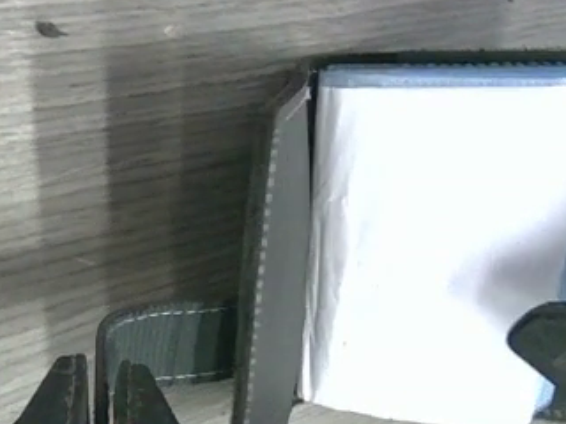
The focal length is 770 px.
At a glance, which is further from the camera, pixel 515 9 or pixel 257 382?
pixel 515 9

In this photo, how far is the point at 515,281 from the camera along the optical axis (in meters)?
0.21

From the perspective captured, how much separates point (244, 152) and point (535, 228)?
2.93 inches

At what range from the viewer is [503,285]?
0.21 metres

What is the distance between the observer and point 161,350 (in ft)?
0.61

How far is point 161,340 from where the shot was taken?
0.611 ft

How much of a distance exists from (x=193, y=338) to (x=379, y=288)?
52mm

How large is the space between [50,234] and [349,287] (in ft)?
0.27

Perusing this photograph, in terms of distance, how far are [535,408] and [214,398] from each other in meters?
0.09

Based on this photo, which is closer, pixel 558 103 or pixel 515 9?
pixel 558 103

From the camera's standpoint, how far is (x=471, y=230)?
8.23 inches

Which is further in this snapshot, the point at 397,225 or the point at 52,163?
the point at 397,225

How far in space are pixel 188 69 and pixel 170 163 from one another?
0.074 ft

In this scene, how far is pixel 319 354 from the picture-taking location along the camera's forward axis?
0.22m

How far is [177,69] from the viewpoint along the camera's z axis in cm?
18.3

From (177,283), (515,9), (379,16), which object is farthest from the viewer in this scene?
(515,9)

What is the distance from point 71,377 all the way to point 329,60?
11.8 centimetres

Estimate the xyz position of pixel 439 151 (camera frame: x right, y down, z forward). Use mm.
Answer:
(37, -15, 204)

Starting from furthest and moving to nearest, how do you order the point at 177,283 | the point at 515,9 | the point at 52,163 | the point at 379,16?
the point at 515,9 → the point at 379,16 → the point at 177,283 → the point at 52,163

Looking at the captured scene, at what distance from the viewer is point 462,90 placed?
20.0 centimetres

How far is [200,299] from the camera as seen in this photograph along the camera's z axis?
20.7cm

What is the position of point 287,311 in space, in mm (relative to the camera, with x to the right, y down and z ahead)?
(0, 25, 195)

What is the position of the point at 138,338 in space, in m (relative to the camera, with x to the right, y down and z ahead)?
(-0.035, 0.030, 0.180)
